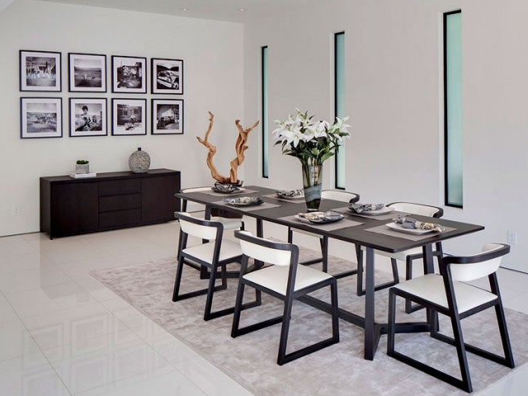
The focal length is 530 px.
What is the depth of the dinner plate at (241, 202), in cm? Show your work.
Edge pixels: (225, 202), (262, 199)
Actual size ≈ 32.2 cm
Size in pixels = √((262 - 225)² + (202 - 199)²) = 37 px
Depth = focal length · actual size / size in pixels = 530 · 32.2 / 37 = 461.2 cm
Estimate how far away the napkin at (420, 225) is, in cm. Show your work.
Edge pixels: (393, 223), (442, 227)
Actual size ≈ 33.4 cm
Size in pixels = √((442 - 393)² + (227 - 223)²) = 49 px
Depth = focal length · actual size / size in pixels = 530 · 33.4 / 49 = 361.3 cm
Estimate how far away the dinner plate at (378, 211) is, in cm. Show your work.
Edge pixels: (360, 214), (393, 208)
Actual size ≈ 25.9 cm
Size in pixels = √((393 - 360)² + (214 - 208)²) = 34 px
Depth = focal length · actual size / size in pixels = 530 · 25.9 / 34 = 403.7 cm
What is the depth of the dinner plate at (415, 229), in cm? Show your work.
Edge pixels: (388, 228), (441, 228)
Actual size ≈ 35.5 cm
Size in pixels = 441 - 388 = 53 px
Depth = focal length · actual size / size in pixels = 530 · 35.5 / 53 = 355.0 cm
